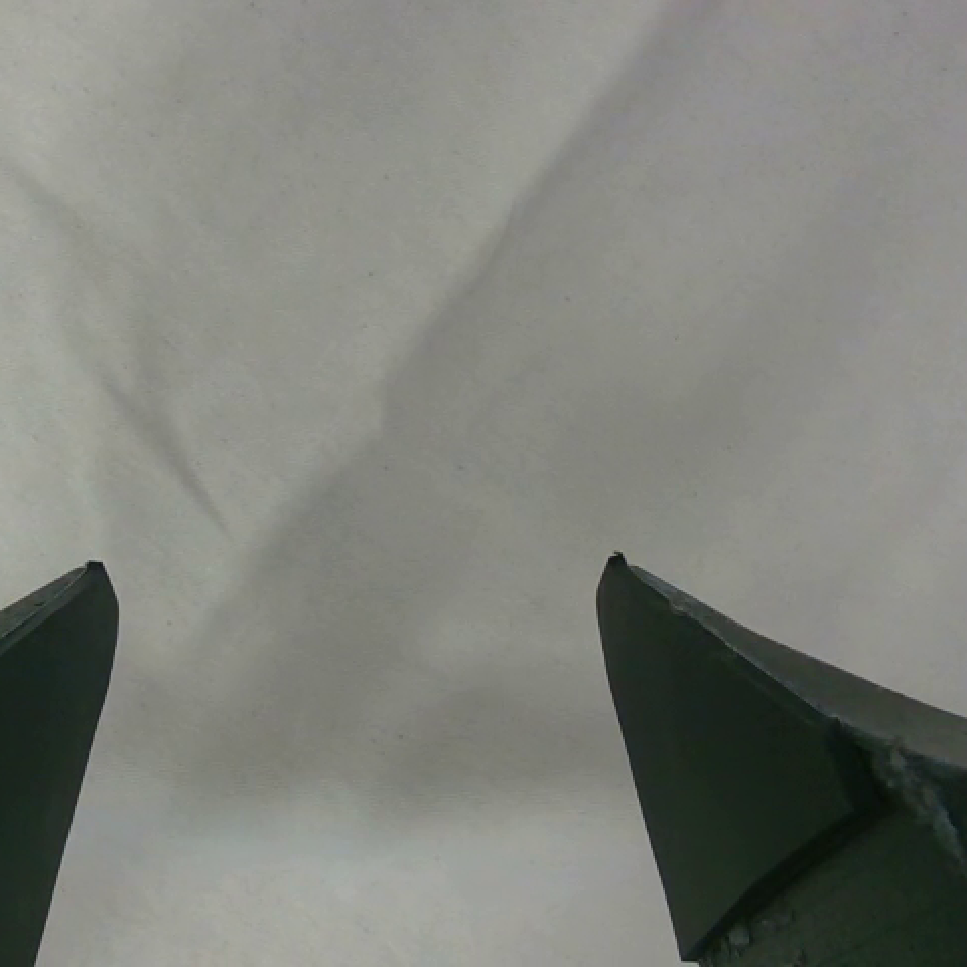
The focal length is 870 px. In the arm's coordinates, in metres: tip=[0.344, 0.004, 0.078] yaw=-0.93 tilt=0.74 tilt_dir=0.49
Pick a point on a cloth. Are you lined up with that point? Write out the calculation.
Cloth: at (329, 307)
Going straight down, the gripper lands at: (321, 510)
Offset right in the picture ≈ 0.002 m
Offset up in the picture ≈ 0.048 m
Picture right, in the arm's axes = (cos(yaw), sin(yaw)) = (cos(-0.93), sin(-0.93)) = (0.598, -0.802)
Picture up, in the arm's axes = (-sin(yaw), cos(yaw)) = (0.802, 0.598)
Move = offset right × picture right + offset up × picture up = 0.002 × (0.598, -0.802) + 0.048 × (0.802, 0.598) = (0.040, 0.027) m
New position = tip + move = (0.344, 0.004) + (0.040, 0.027) = (0.384, 0.031) m
Distance to move = √(0.040² + 0.027²) = 0.048 m
Lined up (within 0.02 m)? 0.048 ≥ 0.02, so no
